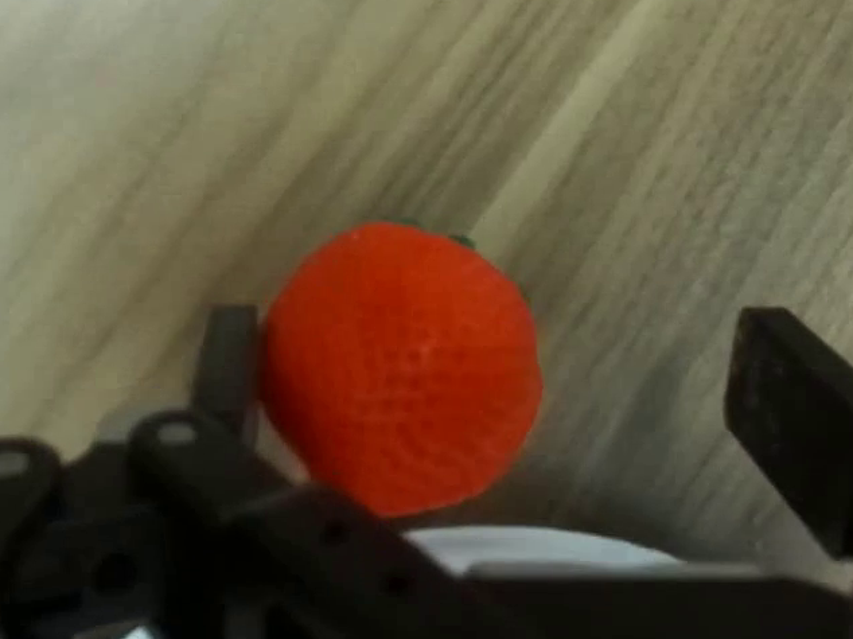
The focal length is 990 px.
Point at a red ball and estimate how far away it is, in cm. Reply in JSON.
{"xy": [400, 369], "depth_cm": 13.9}
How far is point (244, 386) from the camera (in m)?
0.13
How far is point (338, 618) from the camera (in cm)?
8.2
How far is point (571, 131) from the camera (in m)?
0.18
